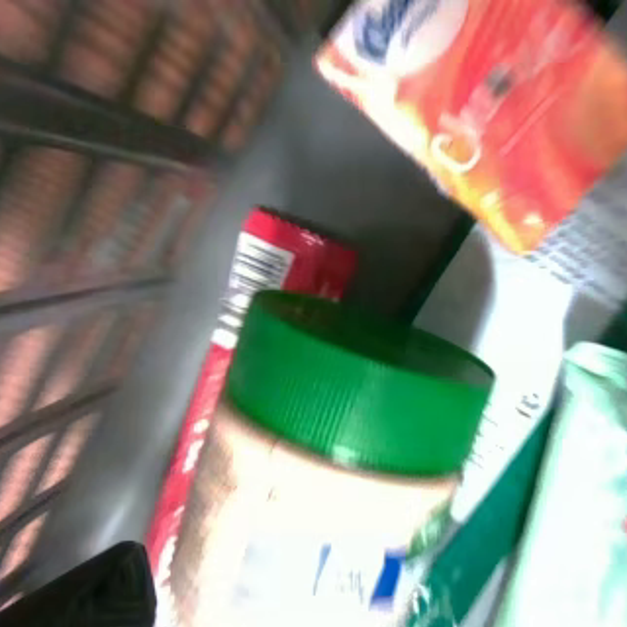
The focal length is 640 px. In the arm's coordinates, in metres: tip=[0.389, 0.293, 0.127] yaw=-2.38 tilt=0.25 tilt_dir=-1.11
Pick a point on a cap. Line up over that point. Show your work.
Cap: pixel (351, 383)
Spot straight below the gripper: (391, 463)
Error right in the image ~ -0.009 m
Error up in the image ~ 0.018 m
Image right, in the arm's axes = (cos(yaw), sin(yaw)) = (cos(-2.38), sin(-2.38)) = (-0.724, -0.690)
Image up, in the arm's axes = (-sin(yaw), cos(yaw)) = (0.690, -0.724)
Move = error right * image right + error up * image up = -0.009 * (-0.724, -0.690) + 0.018 * (0.690, -0.724) = (0.019, -0.007) m
Goal = tip + move = (0.389, 0.293) + (0.019, -0.007) = (0.408, 0.286) m
Distance to move = sqrt(0.019**2 + (-0.007)**2) = 0.02025 m
Lined up before moving (within 0.02 m)? 0.02025 >= 0.02, so no
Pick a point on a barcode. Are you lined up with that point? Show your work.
Barcode: pixel (263, 261)
Spot straight below the gripper: (391, 463)
Error right in the image ~ -0.035 m
Error up in the image ~ 0.039 m
Image right, in the arm's axes = (cos(yaw), sin(yaw)) = (cos(-2.38), sin(-2.38)) = (-0.724, -0.690)
Image up, in the arm's axes = (-sin(yaw), cos(yaw)) = (0.690, -0.724)
Move = error right * image right + error up * image up = -0.035 * (-0.724, -0.690) + 0.039 * (0.690, -0.724) = (0.052, -0.004) m
Goal = tip + move = (0.389, 0.293) + (0.052, -0.004) = (0.441, 0.289) m
Distance to move = sqrt(0.052**2 + (-0.004)**2) = 0.052 m
Lined up (within 0.02 m)? 0.052 >= 0.02, so no
